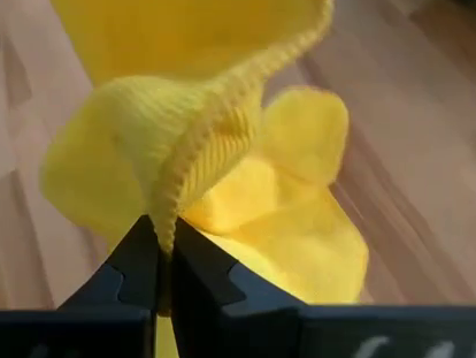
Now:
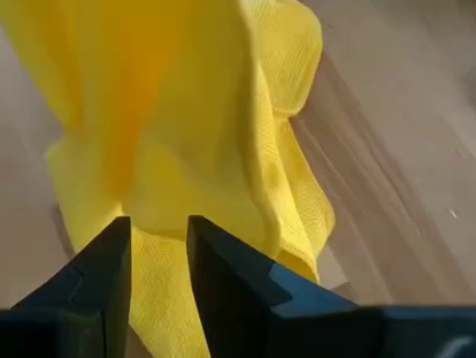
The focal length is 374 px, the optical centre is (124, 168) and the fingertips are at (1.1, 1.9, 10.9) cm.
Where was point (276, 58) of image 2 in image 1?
[310, 138]
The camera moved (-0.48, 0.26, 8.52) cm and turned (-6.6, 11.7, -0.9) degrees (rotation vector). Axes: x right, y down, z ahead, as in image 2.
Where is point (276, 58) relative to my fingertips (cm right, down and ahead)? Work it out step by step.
In image 1: (310, 138)
Lens distortion: small
Corrected for the turn = (310, 138) rotated by (6.6, -11.7, 0.9) degrees = (225, 100)
Disparity in x = 225 - 276 = -51 px
Pixels from centre = 225 - 124 = 101 px
Depth = (focal length * move right - pixels from centre * move ahead) / disparity = (374 * (-0.48) - 101 * 8.52) / (-51) = (-179.52 - 860.52) / (-51) = -1040.04 / (-51) = 20.4 cm
Right of the camera = (x - centre x) * depth / focal length = (276 - 124) * 20.4 / 374 = 8.3 cm
Down from the camera = (y - centre y) * depth / focal length = (58 - 168) * 20.4 / 374 = -6.0 cm
From the fingertips = (right, down, depth) - fingertips = (8.3, -6.0, 20.4) - (1.1, 1.9, 10.9) = (7.2, -7.9, 9.5) cm
Between the fingers? no
